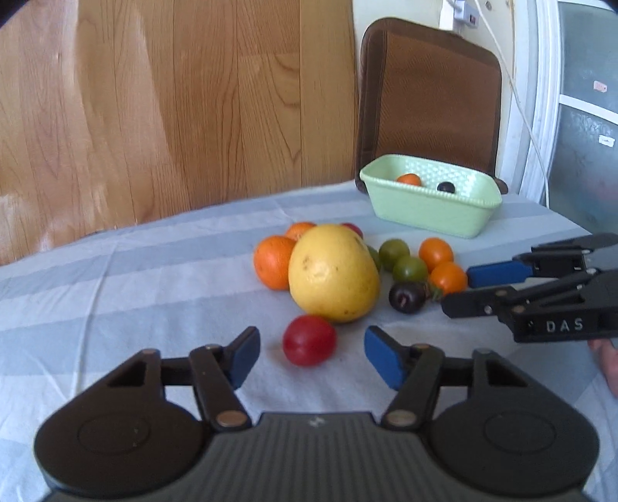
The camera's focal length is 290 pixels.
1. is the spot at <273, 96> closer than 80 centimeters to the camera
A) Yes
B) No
A
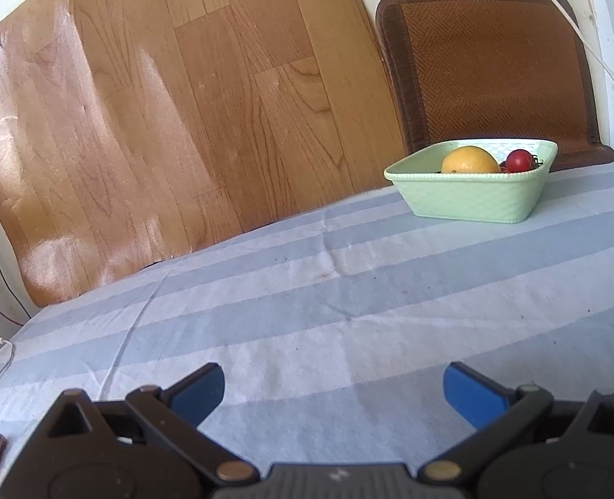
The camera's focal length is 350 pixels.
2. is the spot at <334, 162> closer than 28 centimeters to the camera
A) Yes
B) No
B
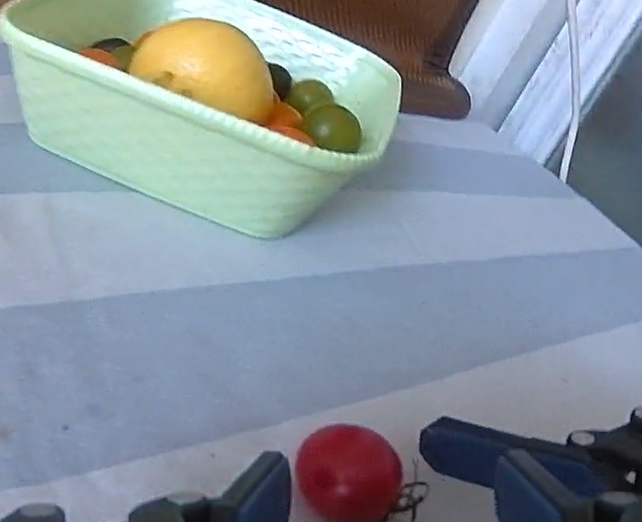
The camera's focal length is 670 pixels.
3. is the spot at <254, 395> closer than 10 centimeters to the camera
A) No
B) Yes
A
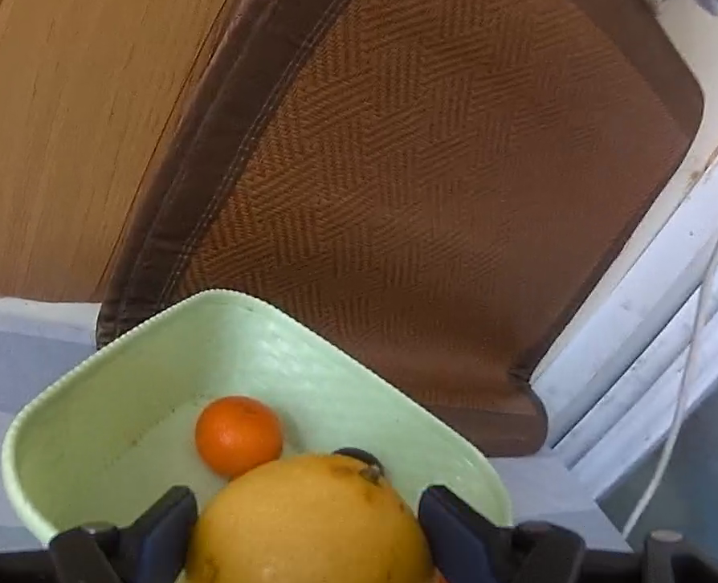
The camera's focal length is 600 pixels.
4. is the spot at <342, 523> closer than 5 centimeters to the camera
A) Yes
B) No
B
